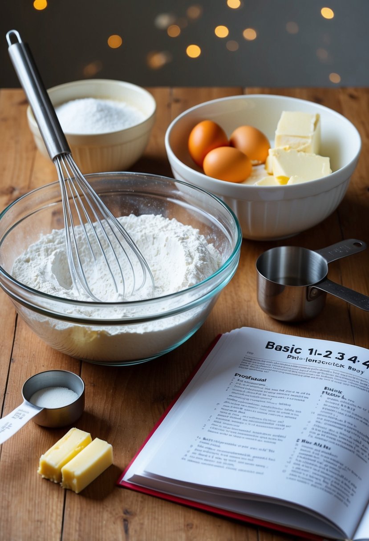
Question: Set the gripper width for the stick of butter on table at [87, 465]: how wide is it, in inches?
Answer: Looks like 1.0 inches.

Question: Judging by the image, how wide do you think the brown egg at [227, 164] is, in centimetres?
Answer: Maybe 3.9 centimetres.

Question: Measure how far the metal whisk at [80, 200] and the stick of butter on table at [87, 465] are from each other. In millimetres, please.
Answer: I get 248 millimetres.

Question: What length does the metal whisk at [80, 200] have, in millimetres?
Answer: Best guess, 285 millimetres.

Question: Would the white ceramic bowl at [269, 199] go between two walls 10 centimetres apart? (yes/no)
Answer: no

